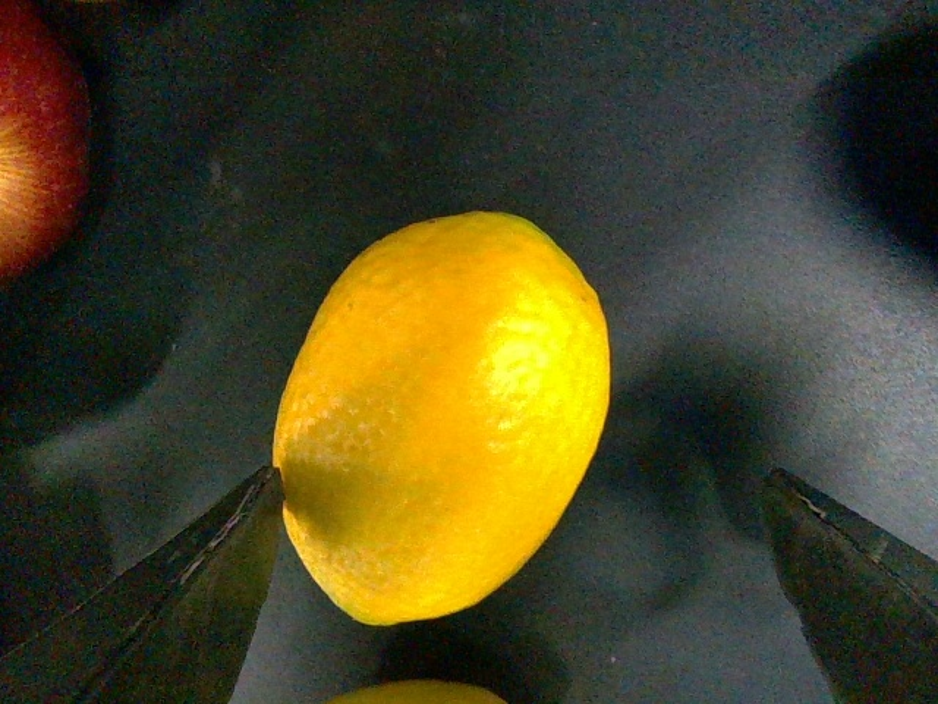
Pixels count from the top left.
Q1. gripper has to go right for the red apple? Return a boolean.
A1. False

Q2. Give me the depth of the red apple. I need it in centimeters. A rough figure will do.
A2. 13 cm

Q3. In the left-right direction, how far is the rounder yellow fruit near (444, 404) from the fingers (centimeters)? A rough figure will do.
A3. 1 cm left

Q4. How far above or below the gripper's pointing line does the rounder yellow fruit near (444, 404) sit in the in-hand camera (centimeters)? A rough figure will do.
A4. 2 cm up

